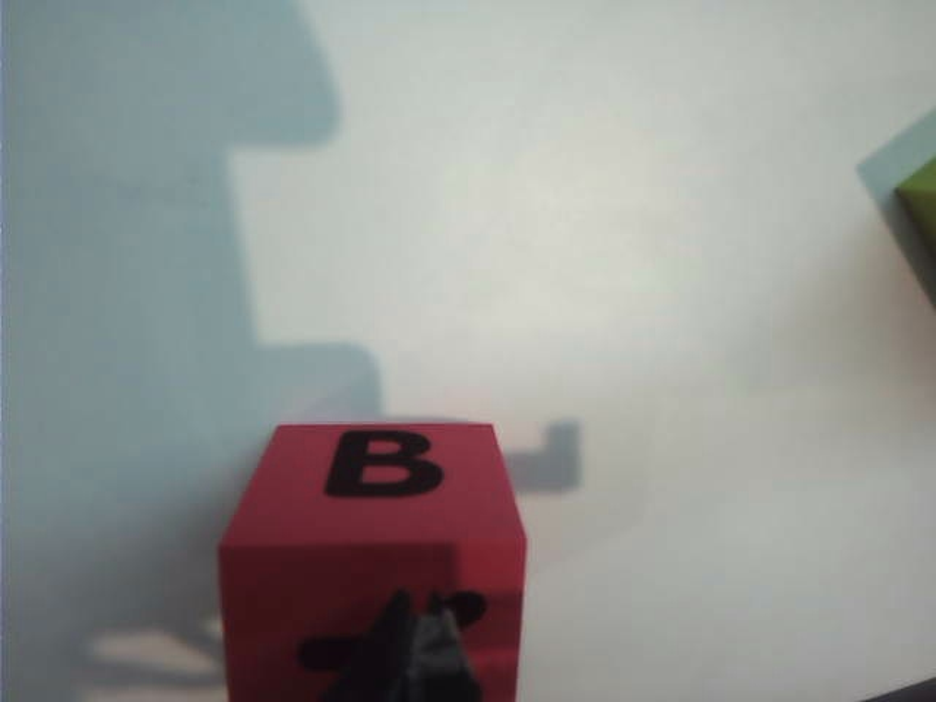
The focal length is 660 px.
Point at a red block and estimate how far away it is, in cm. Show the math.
Location: (356, 512)
Opposite edges: (220, 563), (524, 563)
Size in the image = 524 - 220 = 304 px
True size ≈ 4.9 cm
Depth = focal length * true size / size in the image = 660 * 4.9 / 304 = 10.6 cm
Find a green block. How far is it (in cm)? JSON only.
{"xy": [911, 196], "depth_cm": 14.8}
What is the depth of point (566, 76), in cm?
14.0
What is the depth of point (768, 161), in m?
0.149
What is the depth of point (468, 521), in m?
0.115
